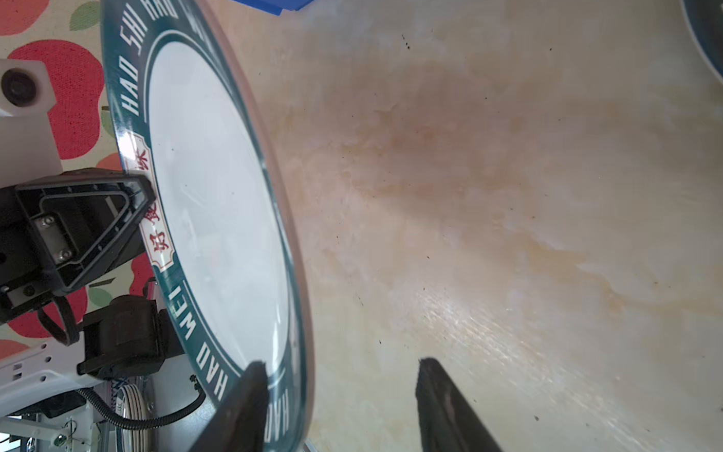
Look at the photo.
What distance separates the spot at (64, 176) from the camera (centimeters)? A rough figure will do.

19 centimeters or so.

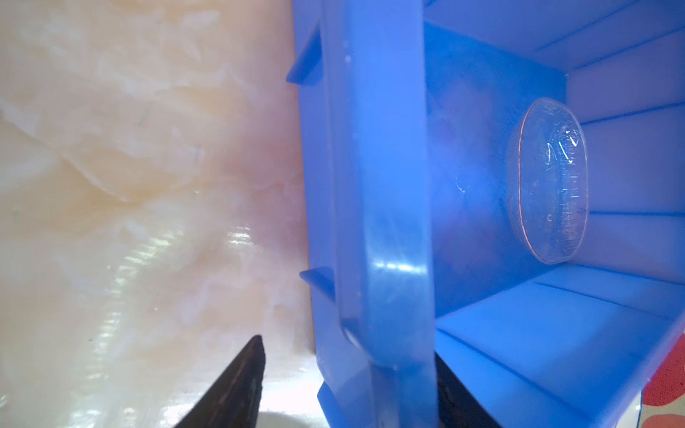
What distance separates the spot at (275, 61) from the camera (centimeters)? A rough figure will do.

13 centimeters or so.

